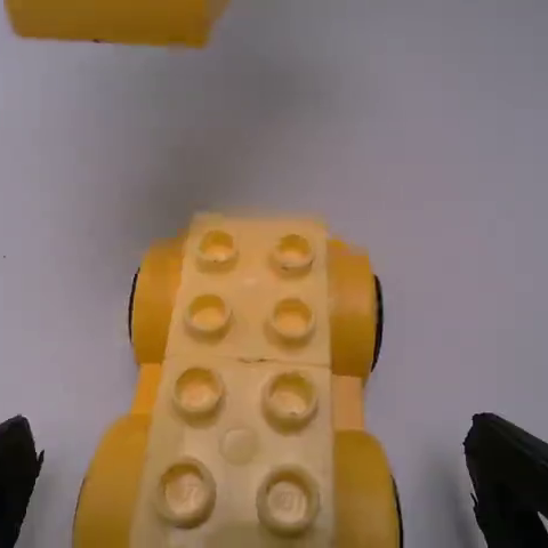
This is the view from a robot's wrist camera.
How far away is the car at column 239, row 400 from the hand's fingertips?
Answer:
Around 20 mm to the car at column 239, row 400.
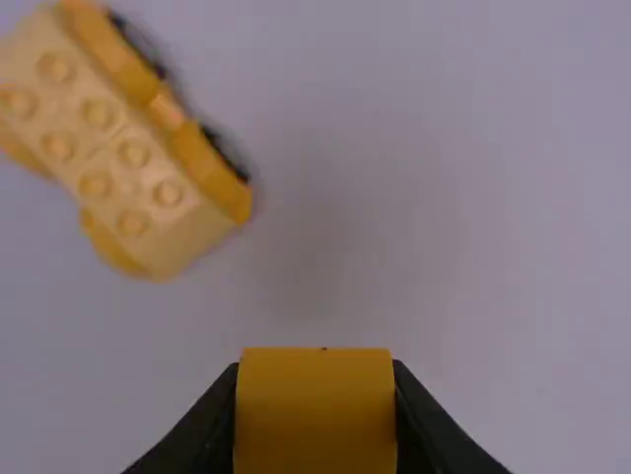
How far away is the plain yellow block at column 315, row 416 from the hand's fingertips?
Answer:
Around 18 mm to the plain yellow block at column 315, row 416.
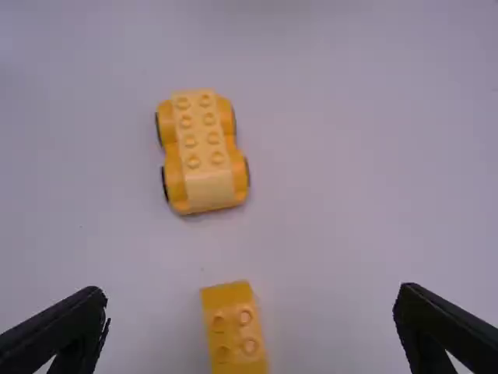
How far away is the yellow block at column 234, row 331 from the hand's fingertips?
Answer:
Around 95 mm to the yellow block at column 234, row 331.
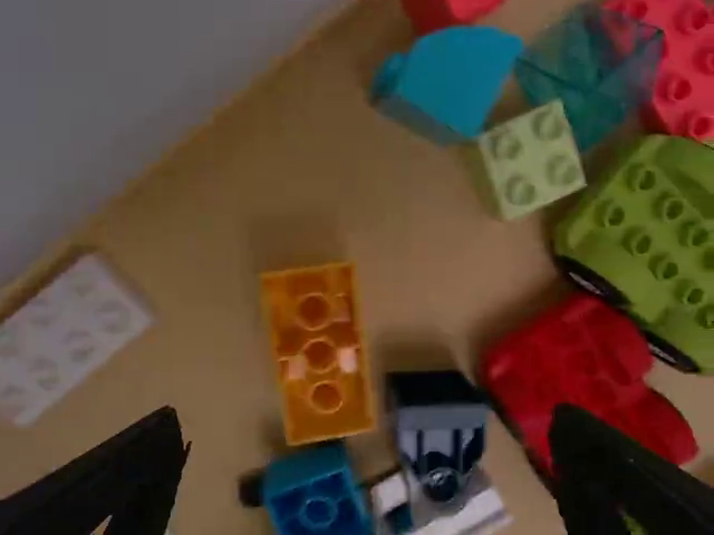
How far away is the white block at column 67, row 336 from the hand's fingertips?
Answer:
Around 124 mm to the white block at column 67, row 336.
